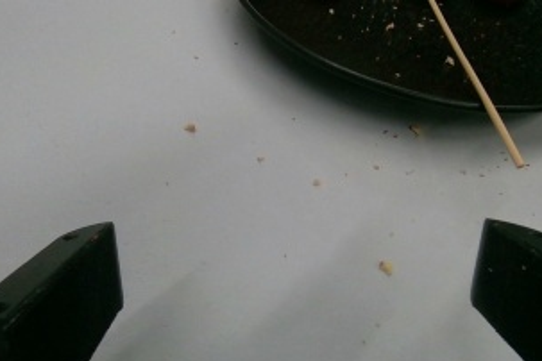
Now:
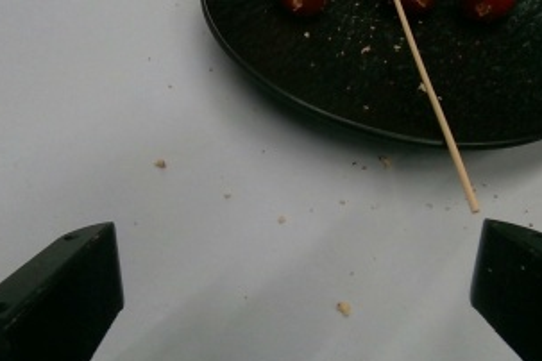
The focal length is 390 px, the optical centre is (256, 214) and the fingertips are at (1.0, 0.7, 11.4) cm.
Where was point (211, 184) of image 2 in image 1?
[243, 149]
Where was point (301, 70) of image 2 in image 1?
[329, 41]
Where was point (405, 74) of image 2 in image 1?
[431, 49]
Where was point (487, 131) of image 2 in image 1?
[520, 97]
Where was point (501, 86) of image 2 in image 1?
[527, 61]
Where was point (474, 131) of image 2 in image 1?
[508, 97]
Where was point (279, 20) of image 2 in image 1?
out of view
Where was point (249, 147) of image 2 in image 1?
[279, 114]
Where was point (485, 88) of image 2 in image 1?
[511, 62]
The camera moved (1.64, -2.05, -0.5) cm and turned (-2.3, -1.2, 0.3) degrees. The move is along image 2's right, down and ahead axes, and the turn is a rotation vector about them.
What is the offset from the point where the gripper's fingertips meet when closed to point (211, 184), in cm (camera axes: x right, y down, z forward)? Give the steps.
Match in image 1: (243, 149)
Lens distortion: small
Corrected for the turn = (243, 149) rotated by (2.3, 1.2, -0.3) degrees = (251, 133)
Shift in y = 133 − 184 = -51 px
Pixels from centre = 133 − 214 = -81 px
Depth = (focal length × move down − pixels from centre × move ahead) ÷ shift = (390 × (-2.05) − (-81) × (-0.5)) ÷ (-51) = (-799.5 − 40.5) ÷ (-51) = -840 ÷ (-51) = 16.5 cm
Right of the camera = (x − centre x) × depth ÷ focal length = (211 − 256) × 16.5 ÷ 390 = -1.9 cm
Down from the camera = (y − centre y) × depth ÷ focal length = (184 − 214) × 16.5 ÷ 390 = -1.3 cm
Offset = (right, down, depth) − fingertips = (-1.9, -1.3, 16.5) − (1.0, 0.7, 11.4) = (-2.9, -2.0, 5.1) cm
Between the fingers? no
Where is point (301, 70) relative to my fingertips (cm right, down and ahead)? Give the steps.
Match in image 1: (329, 41)
Lens distortion: small
Corrected for the turn = (329, 41) rotated by (2.3, 1.2, -0.3) degrees = (338, 21)
Shift in y = 21 − 70 = -49 px
Pixels from centre = 21 − 214 = -193 px
Depth = (focal length × move down − pixels from centre × move ahead) ÷ shift = (390 × (-2.05) − (-193) × (-0.5)) ÷ (-49) = (-799.5 − 96.5) ÷ (-49) = -896 ÷ (-49) = 18.3 cm
Right of the camera = (x − centre x) × depth ÷ focal length = (301 − 256) × 18.3 ÷ 390 = 2.1 cm
Down from the camera = (y − centre y) × depth ÷ focal length = (70 − 214) × 18.3 ÷ 390 = -6.8 cm
Offset = (right, down, depth) − fingertips = (2.1, -6.8, 18.3) − (1.0, 0.7, 11.4) = (1.1, -7.5, 6.9) cm
Between the fingers? no
